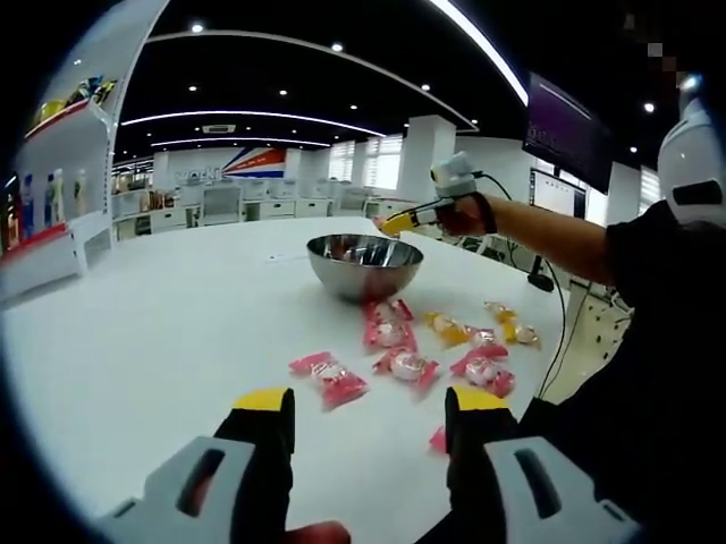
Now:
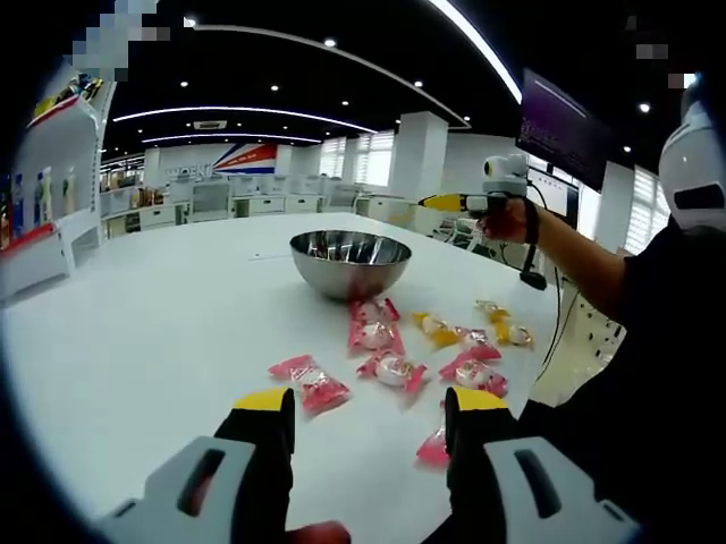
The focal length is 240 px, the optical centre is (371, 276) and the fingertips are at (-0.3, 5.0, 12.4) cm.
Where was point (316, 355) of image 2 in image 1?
[334, 352]
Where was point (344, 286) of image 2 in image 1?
[359, 287]
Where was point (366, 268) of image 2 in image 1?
[380, 270]
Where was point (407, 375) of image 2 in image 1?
[421, 370]
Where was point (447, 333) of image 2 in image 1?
[457, 332]
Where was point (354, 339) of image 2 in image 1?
[370, 337]
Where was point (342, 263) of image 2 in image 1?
[356, 265]
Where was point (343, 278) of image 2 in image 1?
[358, 279]
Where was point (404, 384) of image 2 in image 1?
[417, 379]
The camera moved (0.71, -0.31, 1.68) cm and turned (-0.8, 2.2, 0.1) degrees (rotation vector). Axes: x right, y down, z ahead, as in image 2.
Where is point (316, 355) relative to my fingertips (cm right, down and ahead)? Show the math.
In image 1: (334, 352)
Lens distortion: small
With the camera's turn undone = (334, 352) rotated by (0.8, -2.2, -0.1) degrees = (325, 349)
Shift in x = 325 − 316 = 9 px, too small to triangulate
Depth by eye ≈ 26.2 cm
Right of the camera ≈ -6.3 cm
Down from the camera ≈ 9.2 cm
Offset = (right, down, depth) − fingertips = (-6.3, 9.2, 26.2) − (-0.3, 5.0, 12.4) = (-6.0, 4.2, 13.8) cm
Is that point where the fingertips would close? no
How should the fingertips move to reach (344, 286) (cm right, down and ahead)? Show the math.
In image 1: (359, 287)
Lens distortion: small
With the camera's turn undone = (359, 287) rotated by (0.8, -2.2, -0.1) degrees = (350, 284)
Shift in x = 350 − 344 = 6 px, too small to triangulate
Depth by eye ≈ 32.7 cm
Right of the camera = (x − centre x) × depth ÷ focal length = (344 − 371) × 32.7 ÷ 240 = -3.7 cm
Down from the camera = (y − centre y) × depth ÷ focal length = (286 − 276) × 32.7 ÷ 240 = 1.4 cm
Offset = (right, down, depth) − fingertips = (-3.7, 1.4, 32.7) − (-0.3, 5.0, 12.4) = (-3.4, -3.6, 20.3) cm
Is that point where the fingertips would close? no
